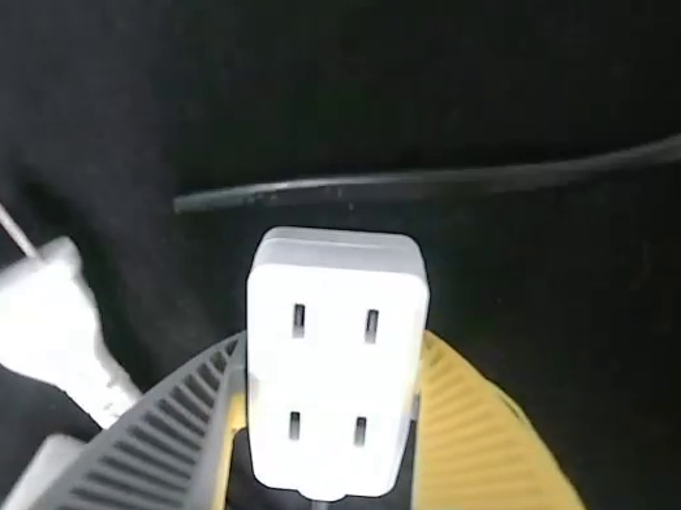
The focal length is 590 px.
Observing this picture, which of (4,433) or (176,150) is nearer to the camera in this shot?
(176,150)

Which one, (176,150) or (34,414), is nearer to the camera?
(176,150)

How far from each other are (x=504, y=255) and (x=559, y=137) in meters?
0.023

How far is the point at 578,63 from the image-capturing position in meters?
0.094

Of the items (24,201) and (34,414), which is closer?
(24,201)

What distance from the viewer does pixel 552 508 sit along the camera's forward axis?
7.8 centimetres

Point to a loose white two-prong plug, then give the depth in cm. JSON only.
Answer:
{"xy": [33, 310], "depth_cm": 10.0}

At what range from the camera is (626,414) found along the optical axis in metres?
0.131

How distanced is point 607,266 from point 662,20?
42mm

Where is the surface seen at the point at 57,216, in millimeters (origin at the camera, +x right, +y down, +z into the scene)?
(-49, -7, 100)

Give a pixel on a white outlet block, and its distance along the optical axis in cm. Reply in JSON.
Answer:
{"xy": [337, 359], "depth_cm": 9.0}

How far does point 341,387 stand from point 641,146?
63 mm

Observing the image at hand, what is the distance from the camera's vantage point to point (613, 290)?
11.5 centimetres

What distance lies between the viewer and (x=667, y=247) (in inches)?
4.38

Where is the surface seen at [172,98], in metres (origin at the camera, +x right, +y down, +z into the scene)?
(-0.026, -0.025, 0.092)

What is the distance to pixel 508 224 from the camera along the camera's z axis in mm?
107

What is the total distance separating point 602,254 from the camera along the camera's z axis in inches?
4.38

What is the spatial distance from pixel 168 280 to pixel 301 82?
1.70 inches

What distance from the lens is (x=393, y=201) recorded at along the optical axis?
10.3cm
